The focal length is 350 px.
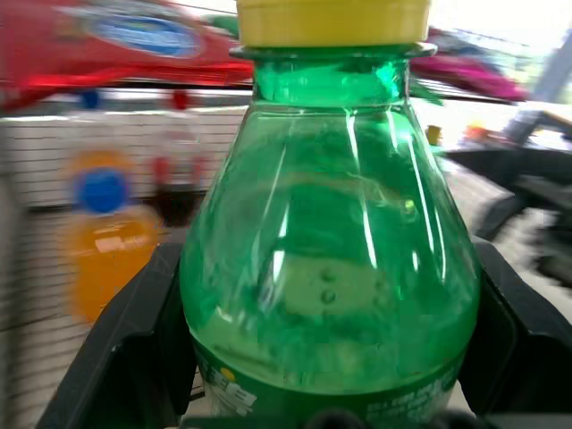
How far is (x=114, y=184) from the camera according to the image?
0.210 m

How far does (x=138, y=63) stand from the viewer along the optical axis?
187 millimetres

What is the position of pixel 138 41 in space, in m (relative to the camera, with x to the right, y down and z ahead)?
(-0.085, -0.100, 0.203)

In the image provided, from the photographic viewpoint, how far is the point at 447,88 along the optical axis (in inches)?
12.49

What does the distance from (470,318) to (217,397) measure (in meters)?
0.049

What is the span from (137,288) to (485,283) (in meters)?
0.067

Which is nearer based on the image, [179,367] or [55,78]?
[179,367]

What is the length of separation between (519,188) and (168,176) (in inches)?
12.56

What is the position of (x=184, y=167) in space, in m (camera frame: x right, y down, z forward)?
(-0.107, -0.050, 0.379)

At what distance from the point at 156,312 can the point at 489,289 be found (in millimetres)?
62

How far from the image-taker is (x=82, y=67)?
17.4cm

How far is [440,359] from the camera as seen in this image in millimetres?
60

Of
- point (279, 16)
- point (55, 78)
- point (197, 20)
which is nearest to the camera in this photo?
point (279, 16)

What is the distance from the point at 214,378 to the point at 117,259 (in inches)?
7.35

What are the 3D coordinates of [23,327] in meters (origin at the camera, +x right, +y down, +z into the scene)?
(-0.221, 0.096, 0.296)

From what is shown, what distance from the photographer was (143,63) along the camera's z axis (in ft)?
0.618

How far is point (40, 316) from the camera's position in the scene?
1.007 feet

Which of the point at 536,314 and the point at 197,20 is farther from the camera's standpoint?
the point at 197,20

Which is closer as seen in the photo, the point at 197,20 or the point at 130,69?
the point at 130,69

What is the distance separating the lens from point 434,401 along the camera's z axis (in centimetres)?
6.3

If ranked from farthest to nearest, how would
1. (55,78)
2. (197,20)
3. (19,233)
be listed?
(19,233) > (197,20) > (55,78)

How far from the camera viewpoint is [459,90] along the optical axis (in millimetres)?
321

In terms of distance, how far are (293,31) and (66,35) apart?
189mm
